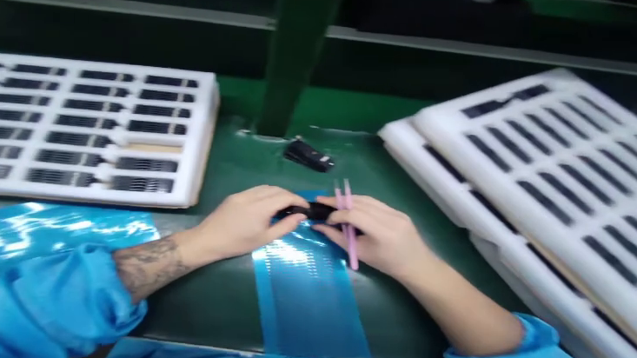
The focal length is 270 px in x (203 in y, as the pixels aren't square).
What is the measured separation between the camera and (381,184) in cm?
44.7

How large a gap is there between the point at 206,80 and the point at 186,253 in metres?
0.30

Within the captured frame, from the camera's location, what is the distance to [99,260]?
0.692 feet

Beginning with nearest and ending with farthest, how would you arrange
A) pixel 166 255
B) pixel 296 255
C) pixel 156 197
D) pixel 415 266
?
pixel 166 255 → pixel 156 197 → pixel 415 266 → pixel 296 255

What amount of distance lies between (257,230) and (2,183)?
0.28 metres

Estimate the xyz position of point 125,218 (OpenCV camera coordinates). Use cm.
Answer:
(-24.0, 6.5, 29.5)

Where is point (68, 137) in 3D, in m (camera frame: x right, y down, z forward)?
(-0.299, -0.068, 0.270)

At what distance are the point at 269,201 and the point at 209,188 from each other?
0.342 feet

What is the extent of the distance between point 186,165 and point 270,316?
0.806ft

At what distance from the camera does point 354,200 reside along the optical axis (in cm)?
33.0

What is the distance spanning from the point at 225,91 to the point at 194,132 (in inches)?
8.25

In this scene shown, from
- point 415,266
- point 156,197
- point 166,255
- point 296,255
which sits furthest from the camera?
point 296,255

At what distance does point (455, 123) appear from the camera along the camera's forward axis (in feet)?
1.27

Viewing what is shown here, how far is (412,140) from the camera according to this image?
40.0cm

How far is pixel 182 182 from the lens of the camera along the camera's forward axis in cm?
28.7

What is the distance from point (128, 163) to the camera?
27.8 cm

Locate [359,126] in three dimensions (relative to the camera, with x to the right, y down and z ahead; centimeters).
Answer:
(6.0, -11.2, 47.1)

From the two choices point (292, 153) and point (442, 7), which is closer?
point (292, 153)

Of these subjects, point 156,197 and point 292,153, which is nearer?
point 156,197

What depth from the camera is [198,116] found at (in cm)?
32.8

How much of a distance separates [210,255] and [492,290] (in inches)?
14.67

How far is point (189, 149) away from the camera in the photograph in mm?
305
